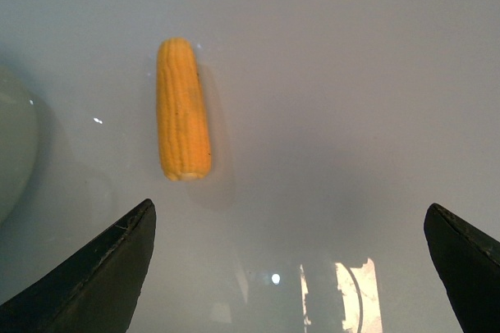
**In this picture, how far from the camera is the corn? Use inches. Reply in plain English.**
The corn has a depth from the camera of 12.6 in.

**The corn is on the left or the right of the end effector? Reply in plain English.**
Relative to the gripper, the corn is on the left.

